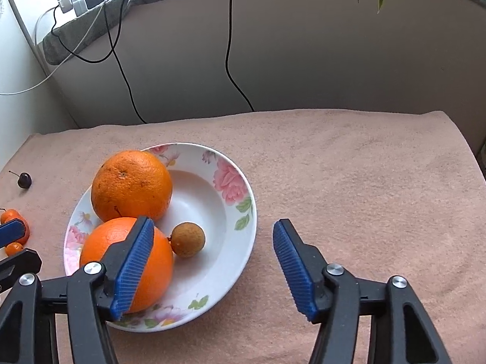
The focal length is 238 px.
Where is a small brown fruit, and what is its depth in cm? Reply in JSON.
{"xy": [187, 238], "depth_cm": 16.2}
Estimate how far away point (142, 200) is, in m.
0.179
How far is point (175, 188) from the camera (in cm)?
22.9
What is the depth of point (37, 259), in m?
0.116
